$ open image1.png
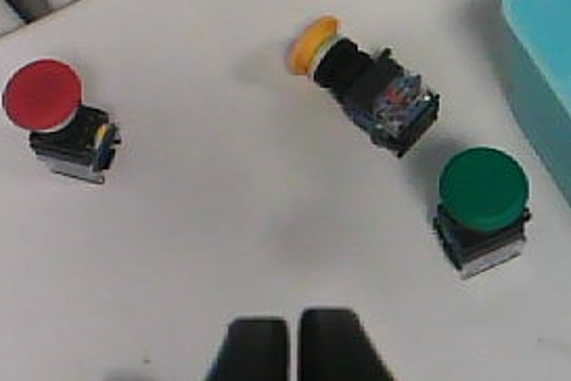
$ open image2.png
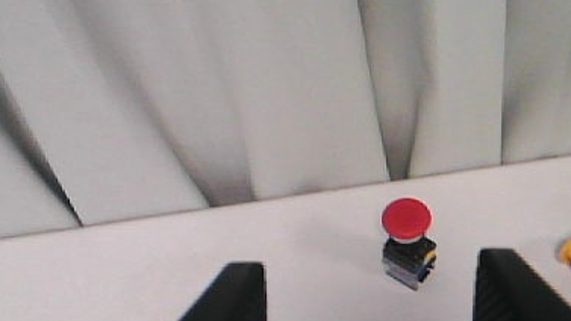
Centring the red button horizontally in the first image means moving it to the right.
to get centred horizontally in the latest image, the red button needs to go left.
